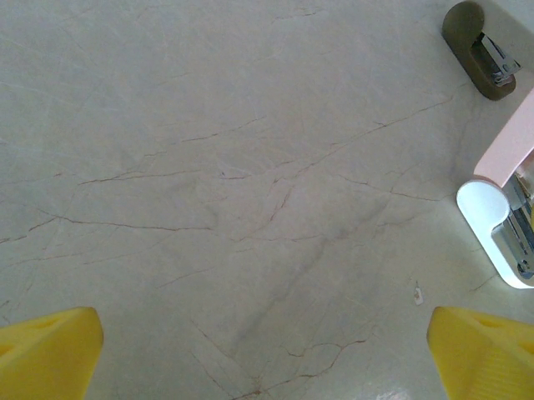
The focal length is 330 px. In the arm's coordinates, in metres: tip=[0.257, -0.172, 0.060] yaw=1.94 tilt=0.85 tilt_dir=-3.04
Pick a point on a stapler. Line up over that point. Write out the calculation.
Stapler: pixel (509, 234)
Going straight down, the gripper lands at: (233, 323)
Offset right in the image ~ 0.138 m
Offset up in the image ~ 0.041 m
Image right, in the arm's axes = (cos(yaw), sin(yaw)) = (cos(1.94), sin(1.94)) = (-0.361, 0.933)
Image up, in the arm's axes = (-sin(yaw), cos(yaw)) = (-0.933, -0.361)
Move = offset right * image right + offset up * image up = 0.138 * (-0.361, 0.933) + 0.041 * (-0.933, -0.361) = (-0.088, 0.114) m
Goal = tip + move = (0.257, -0.172) + (-0.088, 0.114) = (0.169, -0.058) m
Length of the move = sqrt((-0.088)**2 + 0.114**2) = 0.144 m
Lined up already (within 0.02 m)? 0.144 >= 0.02, so no
